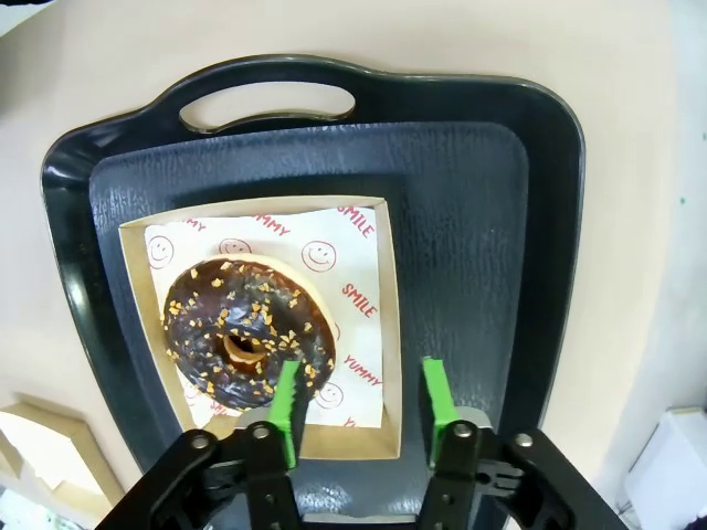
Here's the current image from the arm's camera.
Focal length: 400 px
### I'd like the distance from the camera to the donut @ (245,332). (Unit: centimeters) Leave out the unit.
18.4

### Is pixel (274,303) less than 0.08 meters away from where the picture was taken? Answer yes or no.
no

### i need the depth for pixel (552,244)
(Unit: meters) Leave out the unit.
0.176

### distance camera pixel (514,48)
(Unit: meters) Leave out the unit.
0.160

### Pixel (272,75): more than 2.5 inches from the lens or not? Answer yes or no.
yes

